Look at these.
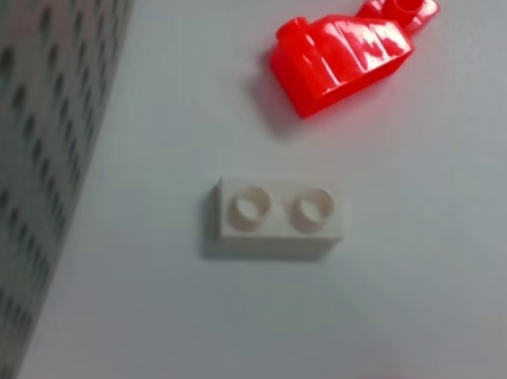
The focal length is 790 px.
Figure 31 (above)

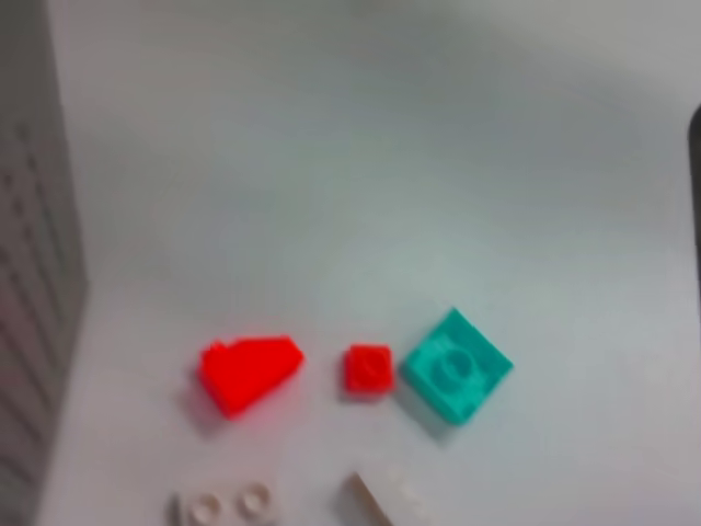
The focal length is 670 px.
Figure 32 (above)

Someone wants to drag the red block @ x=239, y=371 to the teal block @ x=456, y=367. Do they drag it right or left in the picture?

right

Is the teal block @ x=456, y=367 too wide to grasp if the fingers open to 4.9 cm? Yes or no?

no

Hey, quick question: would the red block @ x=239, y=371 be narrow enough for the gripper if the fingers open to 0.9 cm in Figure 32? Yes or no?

no

